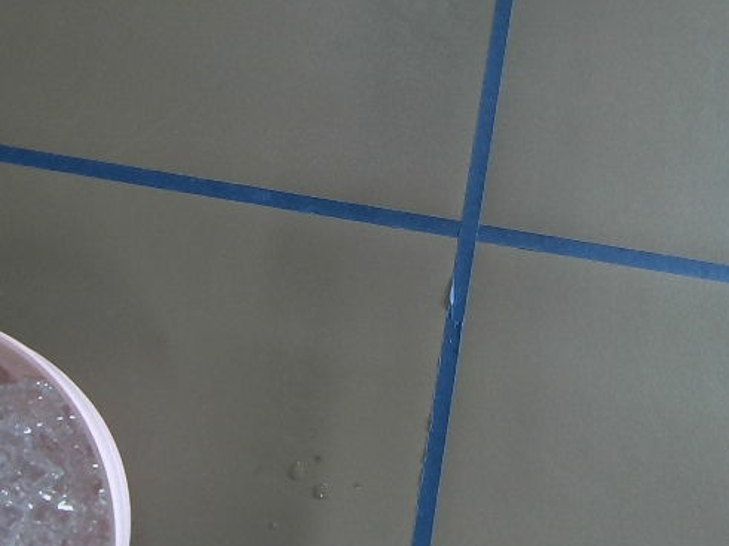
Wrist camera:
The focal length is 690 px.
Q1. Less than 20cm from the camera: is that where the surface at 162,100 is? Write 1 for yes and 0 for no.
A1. 0

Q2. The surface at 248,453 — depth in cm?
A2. Approximately 37.9cm.

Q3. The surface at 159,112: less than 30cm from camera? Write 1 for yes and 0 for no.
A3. 0

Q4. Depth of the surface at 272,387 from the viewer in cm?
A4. Approximately 38.4cm.

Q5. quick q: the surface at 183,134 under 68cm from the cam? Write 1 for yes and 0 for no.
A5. 1

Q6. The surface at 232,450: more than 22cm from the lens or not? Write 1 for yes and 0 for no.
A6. 1

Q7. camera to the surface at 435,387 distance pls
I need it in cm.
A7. Approximately 38.4cm.

